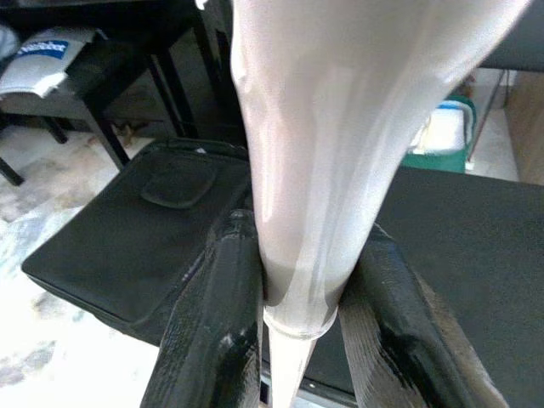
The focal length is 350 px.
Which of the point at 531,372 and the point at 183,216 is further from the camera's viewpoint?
the point at 183,216

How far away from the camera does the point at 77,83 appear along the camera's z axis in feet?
2.721

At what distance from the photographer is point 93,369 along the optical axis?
0.842 meters

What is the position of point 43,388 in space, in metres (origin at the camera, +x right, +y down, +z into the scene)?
(-0.565, 0.445, 0.828)

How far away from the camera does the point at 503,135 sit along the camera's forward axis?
1.153 m

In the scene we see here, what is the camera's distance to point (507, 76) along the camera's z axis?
3.819 feet

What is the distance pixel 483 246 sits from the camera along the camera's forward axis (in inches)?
18.20

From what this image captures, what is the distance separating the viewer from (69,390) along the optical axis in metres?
0.816

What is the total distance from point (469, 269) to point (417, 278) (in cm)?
44.2

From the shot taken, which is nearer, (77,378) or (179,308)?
(179,308)

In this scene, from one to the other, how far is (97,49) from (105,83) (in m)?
0.093

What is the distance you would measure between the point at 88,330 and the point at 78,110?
0.579 metres

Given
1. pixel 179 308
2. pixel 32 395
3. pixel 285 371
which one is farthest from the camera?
pixel 32 395

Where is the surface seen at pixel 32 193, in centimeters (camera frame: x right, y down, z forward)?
(-94.2, -4.8, 131.2)

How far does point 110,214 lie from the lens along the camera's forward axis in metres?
0.841

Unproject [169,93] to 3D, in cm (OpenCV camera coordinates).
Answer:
(-34.6, -36.8, 110.9)

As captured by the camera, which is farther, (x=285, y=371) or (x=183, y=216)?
(x=183, y=216)

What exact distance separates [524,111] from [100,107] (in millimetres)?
1240

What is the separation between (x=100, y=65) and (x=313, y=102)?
99.6 cm

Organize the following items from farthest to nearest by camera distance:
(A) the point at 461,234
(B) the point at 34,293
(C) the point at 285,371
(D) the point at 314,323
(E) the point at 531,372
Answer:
1. (B) the point at 34,293
2. (A) the point at 461,234
3. (E) the point at 531,372
4. (C) the point at 285,371
5. (D) the point at 314,323

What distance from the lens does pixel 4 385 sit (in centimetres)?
84.6

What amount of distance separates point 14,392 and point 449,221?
104.7cm

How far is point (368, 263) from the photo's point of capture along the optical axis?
7.0cm
